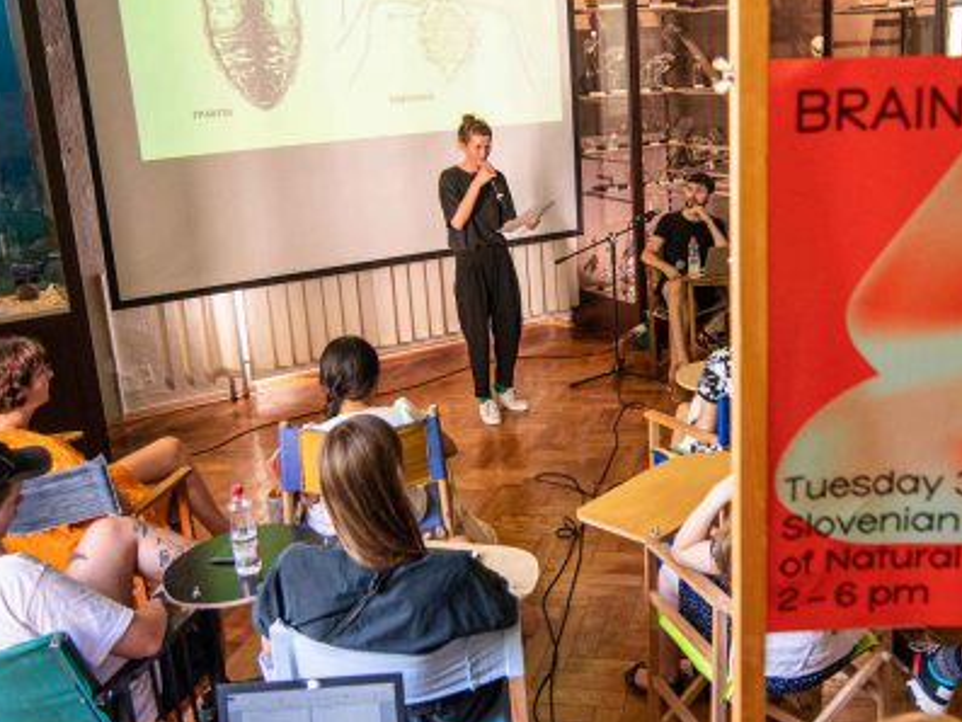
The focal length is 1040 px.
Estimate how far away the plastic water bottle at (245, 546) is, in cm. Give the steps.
Edge pixels: (241, 484), (248, 596)
Actual span ≈ 28.9 cm
Span in the image = √((248 − 241)² + (596 − 484)²) = 112 px
Distance from the camera = focal length × actual span / span in the image = 1040 × 28.9 / 112 = 268.4 cm
